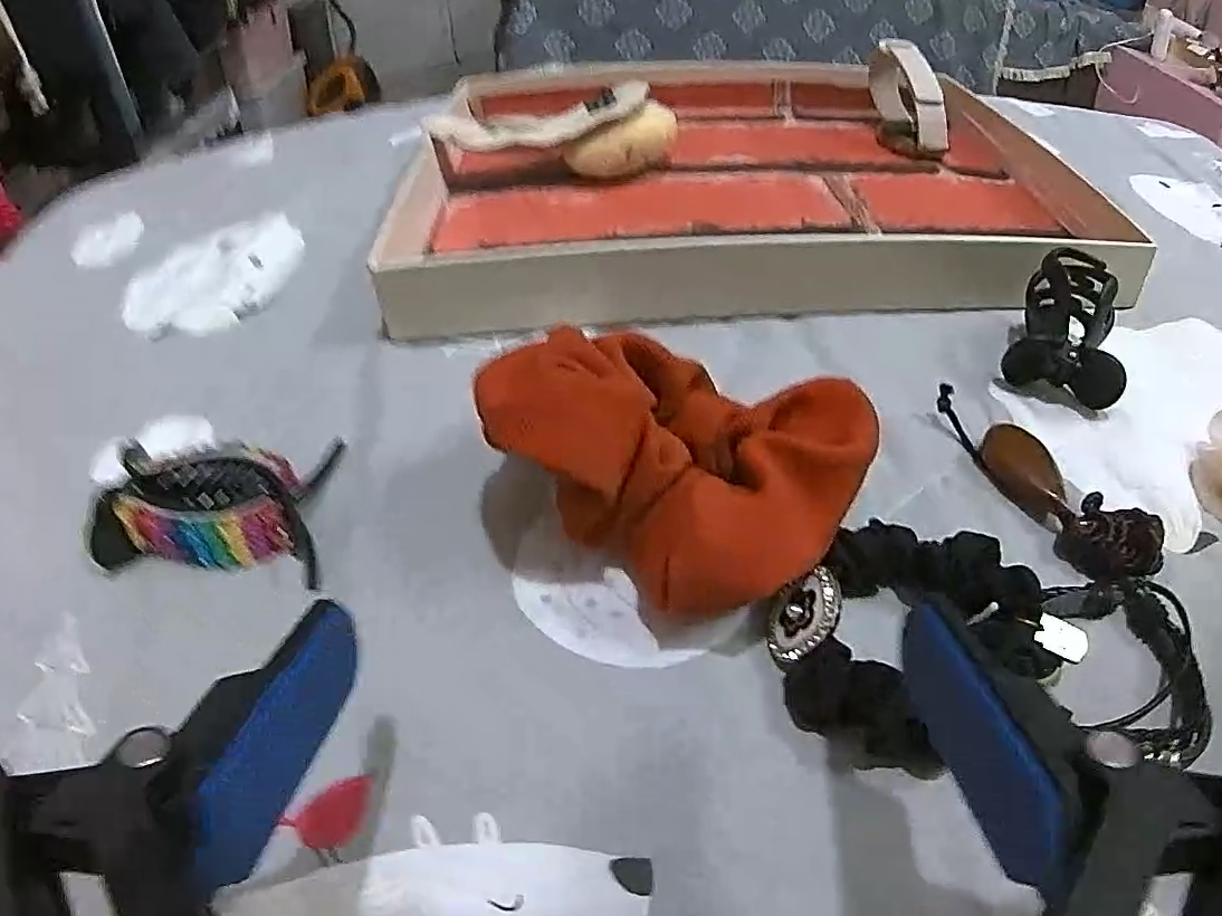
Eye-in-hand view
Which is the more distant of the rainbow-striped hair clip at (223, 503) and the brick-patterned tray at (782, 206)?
the brick-patterned tray
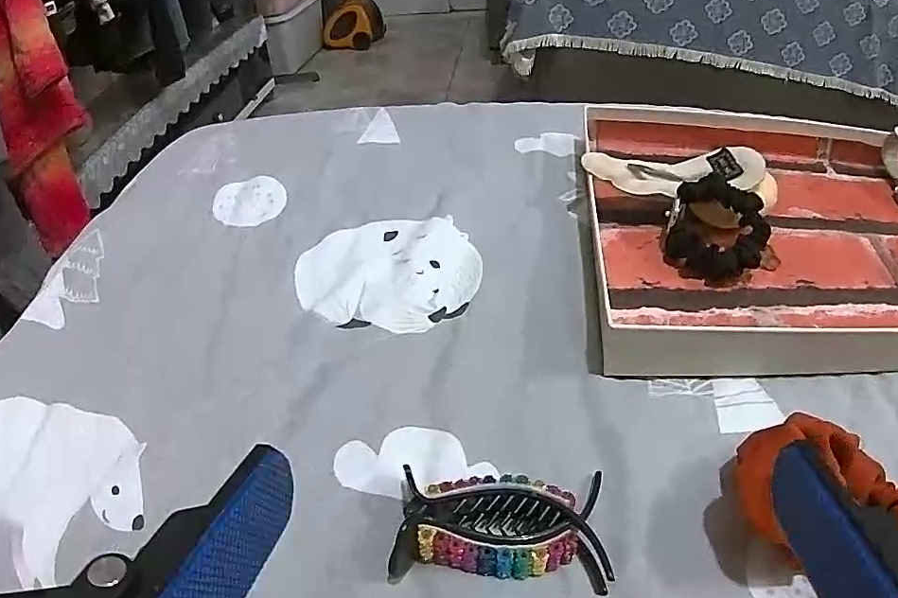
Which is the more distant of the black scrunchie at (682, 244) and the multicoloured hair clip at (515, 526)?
the black scrunchie
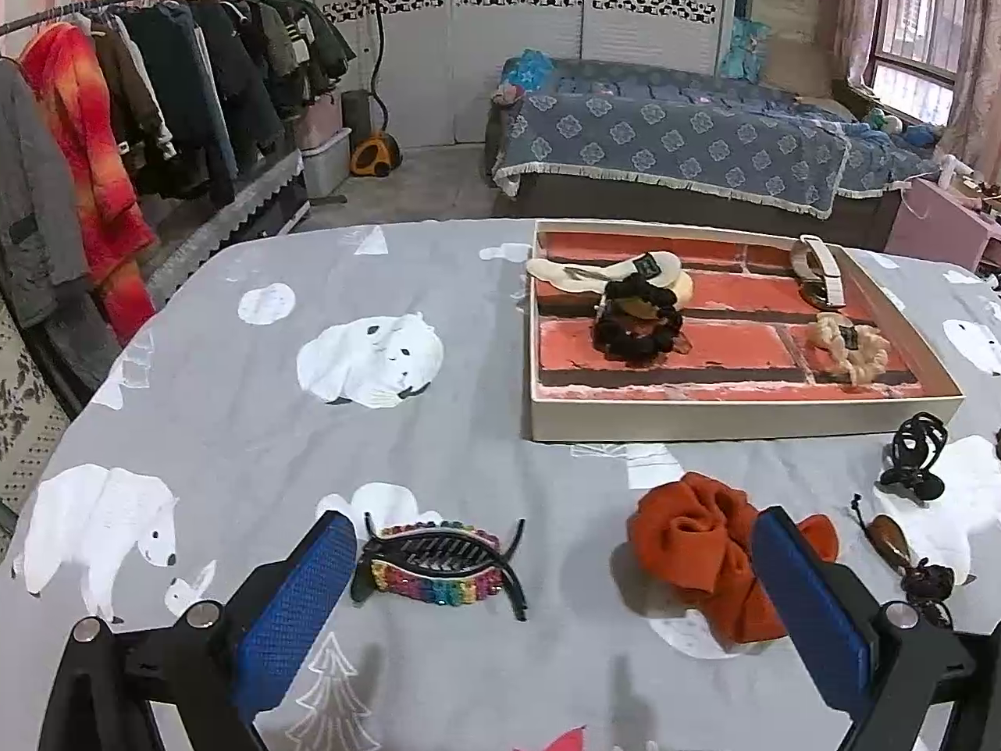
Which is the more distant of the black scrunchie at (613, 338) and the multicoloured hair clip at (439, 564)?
the black scrunchie
